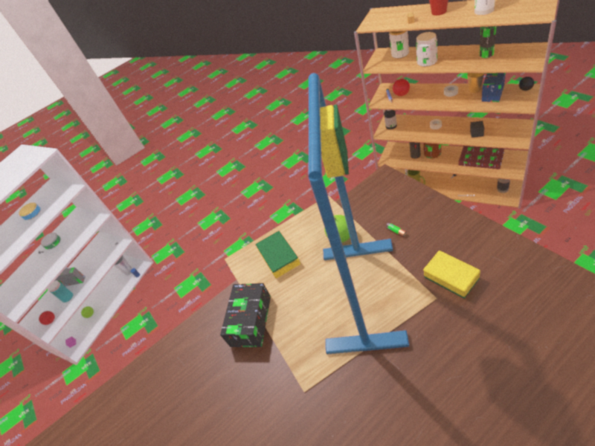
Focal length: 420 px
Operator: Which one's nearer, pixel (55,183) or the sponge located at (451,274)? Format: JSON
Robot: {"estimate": "sponge located at (451,274)"}
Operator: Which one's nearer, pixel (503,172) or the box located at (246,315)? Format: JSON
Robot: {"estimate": "box located at (246,315)"}
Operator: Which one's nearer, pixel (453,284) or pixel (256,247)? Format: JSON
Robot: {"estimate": "pixel (453,284)"}
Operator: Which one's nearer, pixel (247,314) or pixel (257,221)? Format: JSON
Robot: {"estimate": "pixel (247,314)"}
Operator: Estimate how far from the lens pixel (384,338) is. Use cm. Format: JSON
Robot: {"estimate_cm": 80}
